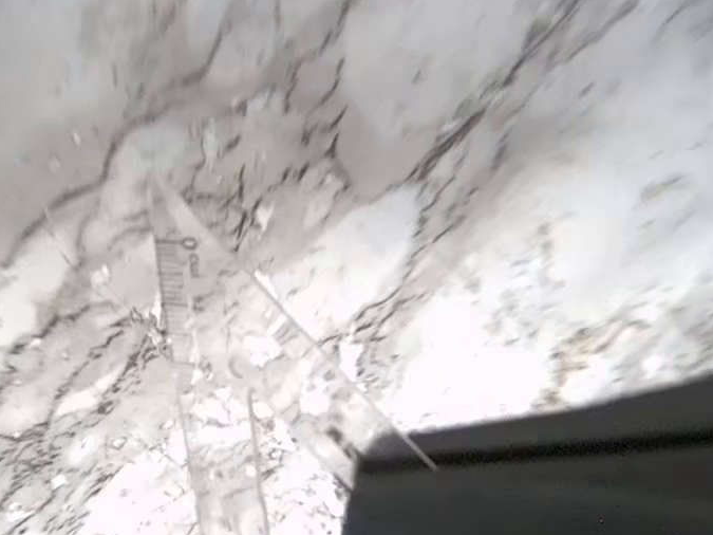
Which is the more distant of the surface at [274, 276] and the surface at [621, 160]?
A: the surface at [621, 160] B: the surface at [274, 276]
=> A
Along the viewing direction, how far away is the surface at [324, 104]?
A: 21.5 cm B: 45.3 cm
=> A
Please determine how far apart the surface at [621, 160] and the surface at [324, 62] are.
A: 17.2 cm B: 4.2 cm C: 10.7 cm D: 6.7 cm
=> C
